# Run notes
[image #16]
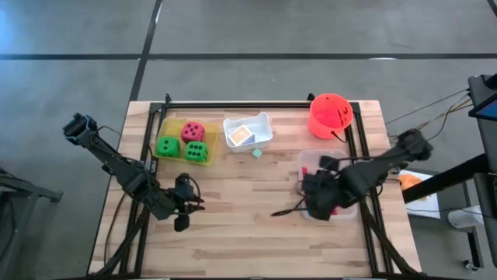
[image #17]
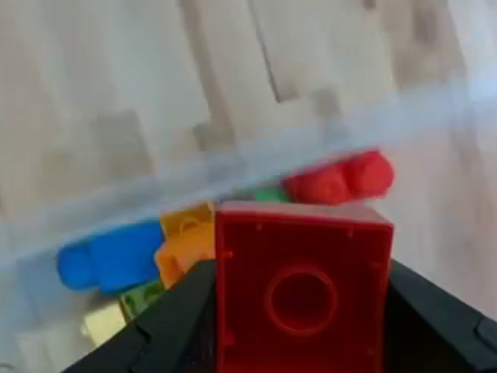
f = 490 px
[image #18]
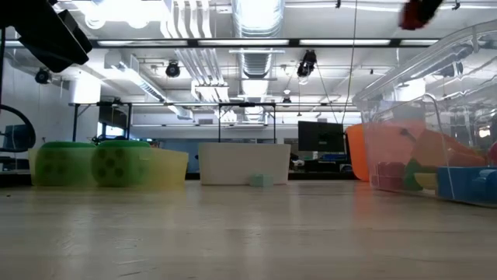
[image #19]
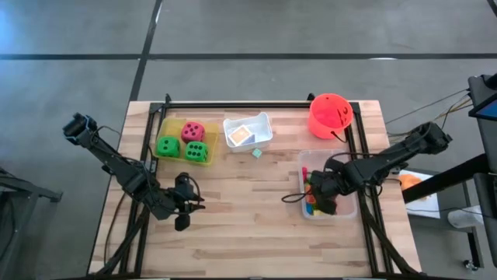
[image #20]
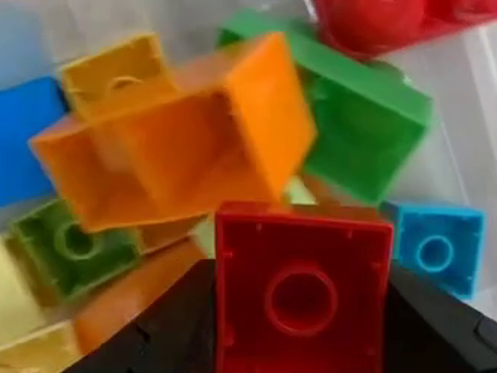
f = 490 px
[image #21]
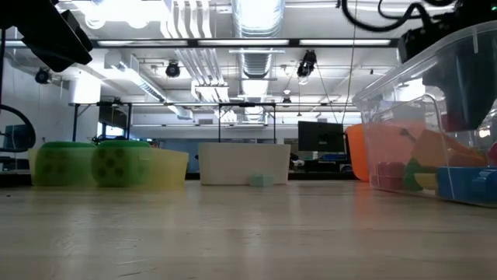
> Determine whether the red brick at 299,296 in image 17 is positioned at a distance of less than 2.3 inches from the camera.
Nope.
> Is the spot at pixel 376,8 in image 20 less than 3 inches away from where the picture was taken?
Nope.
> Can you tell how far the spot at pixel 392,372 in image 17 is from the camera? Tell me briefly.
Maybe 3.3 inches.
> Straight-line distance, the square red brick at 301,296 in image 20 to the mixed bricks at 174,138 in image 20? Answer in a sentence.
The distance is about 2.1 inches.
